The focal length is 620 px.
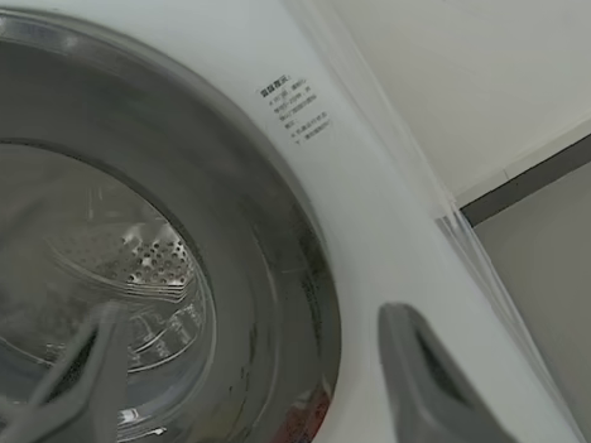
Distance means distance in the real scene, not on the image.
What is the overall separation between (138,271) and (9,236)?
0.362ft

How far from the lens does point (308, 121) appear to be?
0.43 meters

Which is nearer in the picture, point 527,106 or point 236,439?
point 236,439

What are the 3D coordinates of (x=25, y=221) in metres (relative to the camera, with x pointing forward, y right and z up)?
(0.495, -0.220, 0.001)

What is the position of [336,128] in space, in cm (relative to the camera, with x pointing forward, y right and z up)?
(43.3, 2.6, 6.2)

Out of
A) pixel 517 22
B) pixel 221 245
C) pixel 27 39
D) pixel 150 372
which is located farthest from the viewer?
pixel 517 22

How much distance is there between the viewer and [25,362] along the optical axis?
0.58m

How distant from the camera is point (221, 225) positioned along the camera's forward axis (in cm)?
43.1

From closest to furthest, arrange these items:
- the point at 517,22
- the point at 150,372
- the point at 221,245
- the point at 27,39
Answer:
the point at 27,39, the point at 221,245, the point at 150,372, the point at 517,22

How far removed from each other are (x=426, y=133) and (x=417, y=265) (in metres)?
0.62

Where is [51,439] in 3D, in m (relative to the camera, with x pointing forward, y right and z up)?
(0.077, -0.032, -0.028)

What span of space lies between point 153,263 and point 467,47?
2.226ft

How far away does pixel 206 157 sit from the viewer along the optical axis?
1.308 ft

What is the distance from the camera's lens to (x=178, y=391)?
55.2 centimetres

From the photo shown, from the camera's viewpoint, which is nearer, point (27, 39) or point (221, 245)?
point (27, 39)

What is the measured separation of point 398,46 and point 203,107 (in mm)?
678

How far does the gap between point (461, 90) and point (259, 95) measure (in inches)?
26.77

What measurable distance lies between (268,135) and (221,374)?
20.5 cm

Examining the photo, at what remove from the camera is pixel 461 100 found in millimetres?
1035

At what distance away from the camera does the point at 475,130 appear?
1058 mm

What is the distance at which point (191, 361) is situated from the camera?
21.47 inches

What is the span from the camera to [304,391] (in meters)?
0.48
